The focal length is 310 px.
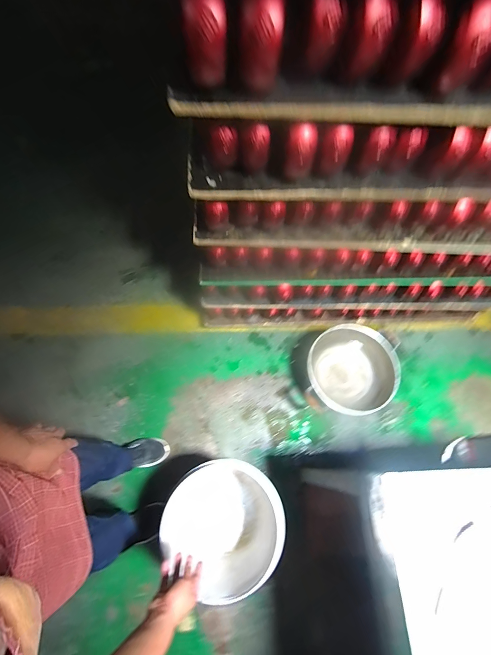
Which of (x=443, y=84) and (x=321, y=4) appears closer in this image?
(x=321, y=4)

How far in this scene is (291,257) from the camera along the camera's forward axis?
90.1 centimetres

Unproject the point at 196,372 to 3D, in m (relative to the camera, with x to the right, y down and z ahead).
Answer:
(-0.205, 0.191, 1.308)

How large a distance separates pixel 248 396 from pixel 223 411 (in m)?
0.115

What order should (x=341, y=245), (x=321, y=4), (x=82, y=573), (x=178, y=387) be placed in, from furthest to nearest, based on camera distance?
(x=178, y=387) → (x=341, y=245) → (x=82, y=573) → (x=321, y=4)

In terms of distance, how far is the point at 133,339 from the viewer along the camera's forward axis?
4.436 feet

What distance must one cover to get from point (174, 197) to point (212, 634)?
1675 mm

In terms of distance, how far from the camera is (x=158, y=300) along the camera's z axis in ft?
4.608

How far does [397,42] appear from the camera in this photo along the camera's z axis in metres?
0.456

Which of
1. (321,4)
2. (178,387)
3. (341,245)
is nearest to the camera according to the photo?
(321,4)

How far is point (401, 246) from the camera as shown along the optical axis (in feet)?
2.825

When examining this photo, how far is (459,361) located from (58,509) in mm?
1560

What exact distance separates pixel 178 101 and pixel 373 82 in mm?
317

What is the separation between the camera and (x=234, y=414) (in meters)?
1.264

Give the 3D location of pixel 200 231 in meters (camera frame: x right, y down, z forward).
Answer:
(-0.119, -0.253, 0.822)

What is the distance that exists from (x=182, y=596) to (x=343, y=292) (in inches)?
36.06

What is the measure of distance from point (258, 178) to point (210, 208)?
12.8 cm

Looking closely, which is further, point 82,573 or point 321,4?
point 82,573

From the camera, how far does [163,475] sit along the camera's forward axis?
1165 mm

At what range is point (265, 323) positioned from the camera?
4.331 ft

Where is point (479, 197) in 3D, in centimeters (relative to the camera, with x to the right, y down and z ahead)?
(54.6, -30.2, 72.3)

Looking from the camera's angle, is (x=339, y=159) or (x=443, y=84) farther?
(x=339, y=159)

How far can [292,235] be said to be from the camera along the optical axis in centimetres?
82.8
